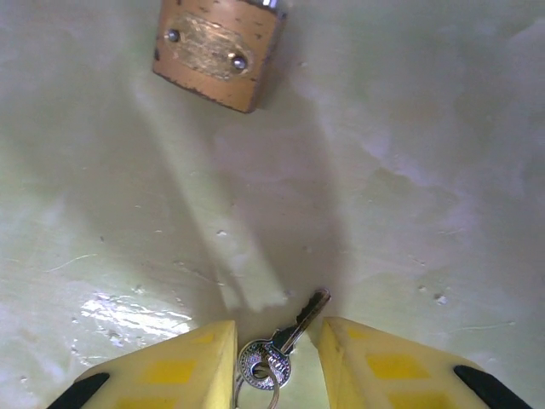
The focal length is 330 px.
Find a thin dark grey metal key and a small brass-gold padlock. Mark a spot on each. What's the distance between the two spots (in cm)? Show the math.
Thin dark grey metal key: pixel (300, 325), depth ≈ 9.4 cm
Small brass-gold padlock: pixel (217, 53), depth ≈ 8.1 cm
Difference in the image plane ≈ 7.5 cm
Depth difference = 9.4 - 8.1 = 1.3 cm
Total distance = √(difference in the image plane² + depth difference²) = √(7.5² + 1.3²) = 7.6 cm
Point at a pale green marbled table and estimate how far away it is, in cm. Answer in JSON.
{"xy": [409, 170], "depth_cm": 9.3}
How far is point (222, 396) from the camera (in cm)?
7.5
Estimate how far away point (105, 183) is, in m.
0.100
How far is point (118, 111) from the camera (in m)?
0.100
